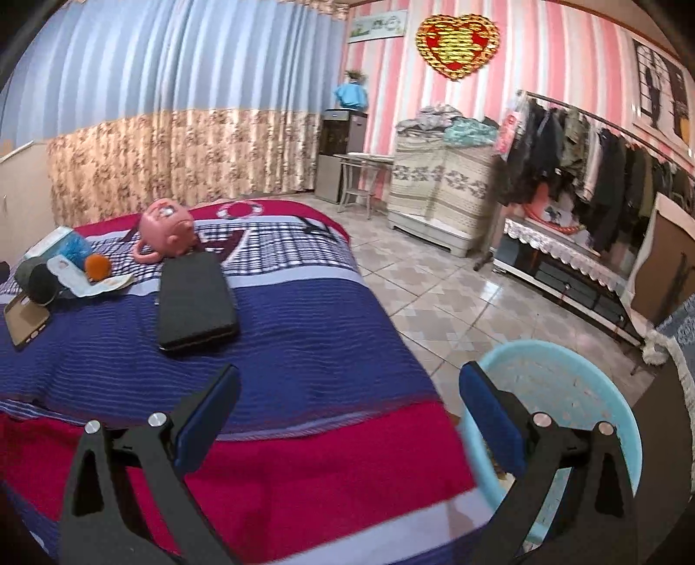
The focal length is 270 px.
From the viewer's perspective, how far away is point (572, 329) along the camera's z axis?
118.9cm

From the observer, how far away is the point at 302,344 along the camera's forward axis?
0.734 feet

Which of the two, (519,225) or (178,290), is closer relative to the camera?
(178,290)

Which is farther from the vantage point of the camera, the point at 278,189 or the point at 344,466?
the point at 278,189

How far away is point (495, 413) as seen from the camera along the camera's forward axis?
0.243 feet

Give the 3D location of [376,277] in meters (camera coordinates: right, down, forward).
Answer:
(0.149, -0.044, 1.426)

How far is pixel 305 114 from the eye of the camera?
2.422 m

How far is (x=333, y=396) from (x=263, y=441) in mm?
61

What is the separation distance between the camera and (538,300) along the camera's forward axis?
1446mm

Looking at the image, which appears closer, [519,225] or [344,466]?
[344,466]

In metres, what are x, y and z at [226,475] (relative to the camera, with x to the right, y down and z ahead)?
(-0.072, 0.112, 0.116)

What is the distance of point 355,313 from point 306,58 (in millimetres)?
3032

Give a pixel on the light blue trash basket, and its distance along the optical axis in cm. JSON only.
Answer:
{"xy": [565, 374], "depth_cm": 24.6}

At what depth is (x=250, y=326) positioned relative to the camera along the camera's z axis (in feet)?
0.759

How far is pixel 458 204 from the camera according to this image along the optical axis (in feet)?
5.602

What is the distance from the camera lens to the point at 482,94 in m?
1.610

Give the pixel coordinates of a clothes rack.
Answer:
(587, 174)

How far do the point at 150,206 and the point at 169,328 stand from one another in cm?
21.5

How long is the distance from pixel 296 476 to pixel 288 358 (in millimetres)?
100
